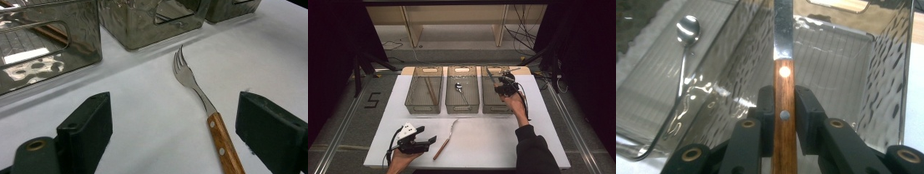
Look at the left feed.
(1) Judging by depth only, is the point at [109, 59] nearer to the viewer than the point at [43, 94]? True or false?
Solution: false
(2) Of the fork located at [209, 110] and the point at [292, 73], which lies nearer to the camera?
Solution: the fork located at [209, 110]
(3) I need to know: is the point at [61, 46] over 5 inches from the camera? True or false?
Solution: true
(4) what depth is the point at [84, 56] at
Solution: 7.8 inches
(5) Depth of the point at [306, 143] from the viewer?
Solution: 2.4 inches
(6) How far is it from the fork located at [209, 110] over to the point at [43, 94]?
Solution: 6.5 inches
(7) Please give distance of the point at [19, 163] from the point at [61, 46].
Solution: 7.9 inches
